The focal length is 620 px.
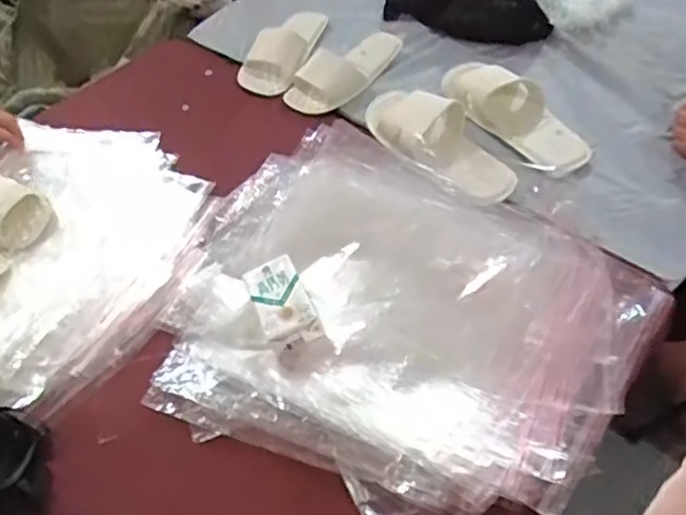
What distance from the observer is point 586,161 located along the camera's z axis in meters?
0.84

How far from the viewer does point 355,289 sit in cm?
73.2

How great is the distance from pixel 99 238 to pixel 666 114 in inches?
32.38

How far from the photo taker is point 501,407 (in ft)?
2.09

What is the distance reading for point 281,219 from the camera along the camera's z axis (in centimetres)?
81.3

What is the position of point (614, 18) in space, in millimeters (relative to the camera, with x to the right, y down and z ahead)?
(450, -396, 1032)

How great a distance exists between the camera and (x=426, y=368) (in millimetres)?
668

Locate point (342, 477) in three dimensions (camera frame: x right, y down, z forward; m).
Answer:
(0.000, 0.220, 0.623)

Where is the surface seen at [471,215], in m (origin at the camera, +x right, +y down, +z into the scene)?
(0.156, -0.051, 0.756)

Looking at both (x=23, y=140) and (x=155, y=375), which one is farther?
(x=23, y=140)

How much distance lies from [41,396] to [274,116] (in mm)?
525

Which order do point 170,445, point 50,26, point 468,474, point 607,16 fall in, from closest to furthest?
point 468,474, point 170,445, point 607,16, point 50,26

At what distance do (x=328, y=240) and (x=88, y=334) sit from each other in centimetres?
31.4

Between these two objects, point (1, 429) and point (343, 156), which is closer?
point (1, 429)

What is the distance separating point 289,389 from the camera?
2.245 ft

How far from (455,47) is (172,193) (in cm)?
52.0

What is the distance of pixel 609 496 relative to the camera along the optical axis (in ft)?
4.05

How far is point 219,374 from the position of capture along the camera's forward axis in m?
0.70

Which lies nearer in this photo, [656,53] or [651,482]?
[656,53]

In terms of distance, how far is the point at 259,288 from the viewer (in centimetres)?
73.8

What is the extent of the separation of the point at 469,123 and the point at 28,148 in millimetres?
654

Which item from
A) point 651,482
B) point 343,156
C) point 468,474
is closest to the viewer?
point 468,474

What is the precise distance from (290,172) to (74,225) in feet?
0.99
